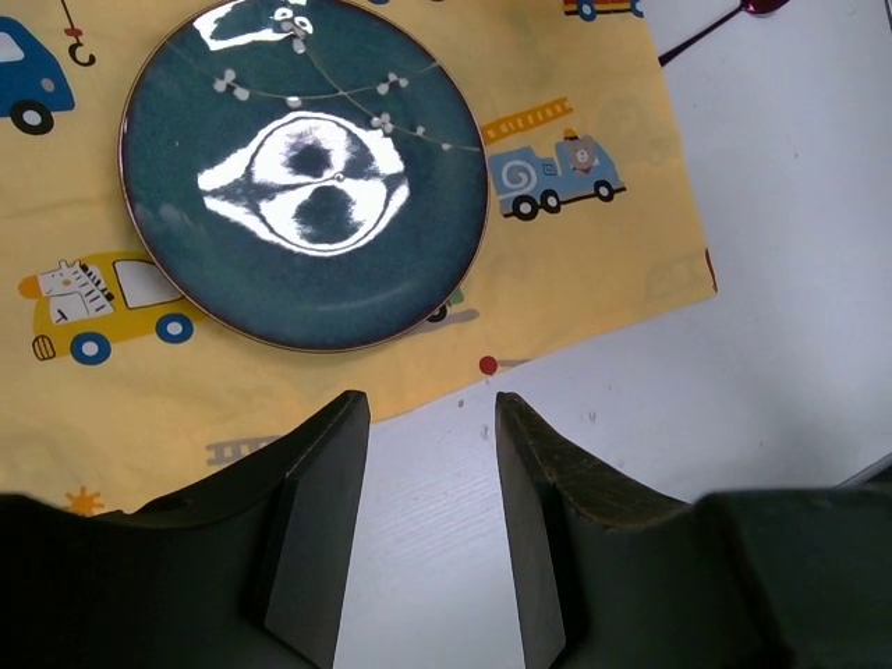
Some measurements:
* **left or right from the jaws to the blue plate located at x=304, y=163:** Left.
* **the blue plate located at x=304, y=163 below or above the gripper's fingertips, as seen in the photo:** Above.
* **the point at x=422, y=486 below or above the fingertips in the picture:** Below.
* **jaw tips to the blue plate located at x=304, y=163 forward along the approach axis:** 21.7 centimeters.
